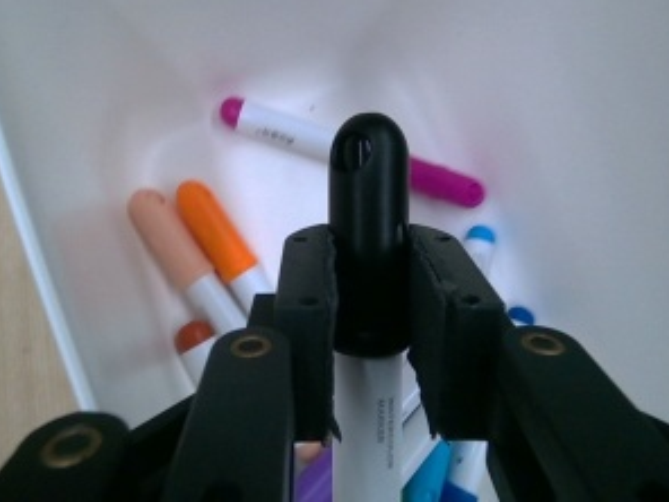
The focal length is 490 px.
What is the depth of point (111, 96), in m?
0.185
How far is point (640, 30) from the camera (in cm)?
15.9
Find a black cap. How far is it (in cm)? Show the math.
Pixel: (369, 215)
Endpoints: (366, 114), (372, 355)
Span in the image = √((372 - 366)² + (355 - 114)²) = 241 px
Real span ≈ 5.0 cm
Depth = focal length · real span / span in the image = 490 · 5.0 / 241 = 10.2 cm
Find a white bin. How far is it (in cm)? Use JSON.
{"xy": [640, 130], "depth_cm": 17.1}
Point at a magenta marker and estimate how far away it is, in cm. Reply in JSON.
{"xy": [446, 184], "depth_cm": 24.4}
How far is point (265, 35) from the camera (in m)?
0.204
